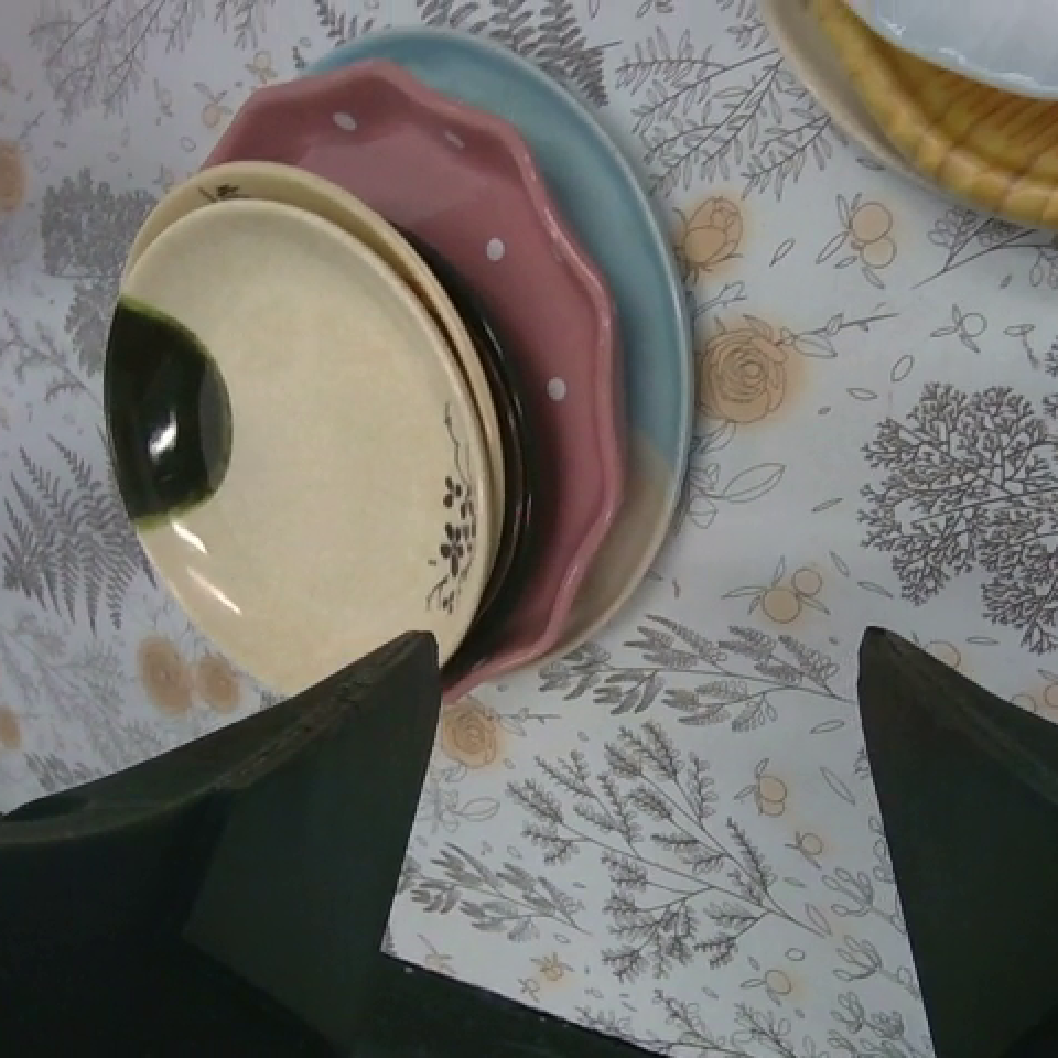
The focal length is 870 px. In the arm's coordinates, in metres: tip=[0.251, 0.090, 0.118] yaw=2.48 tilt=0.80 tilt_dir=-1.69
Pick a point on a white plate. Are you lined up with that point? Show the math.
White plate: at (1054, 49)
Spot straight below the gripper: (833, 538)
Error right in the image: about 0.052 m
Error up in the image: about 0.101 m
Image right, in the arm's axes = (cos(yaw), sin(yaw)) = (cos(2.48), sin(2.48)) = (-0.789, 0.614)
Image up, in the arm's axes = (-sin(yaw), cos(yaw)) = (-0.614, -0.789)
Move = error right * image right + error up * image up = 0.052 * (-0.789, 0.614) + 0.101 * (-0.614, -0.789) = (-0.103, -0.048) m
Target = tip + move = (0.251, 0.090) + (-0.103, -0.048) = (0.148, 0.042) m
Length of the move = sqrt((-0.103)^2 + (-0.048)^2) = 0.114 m
Lined up (within 0.02 m)? 0.114 >= 0.02, so no
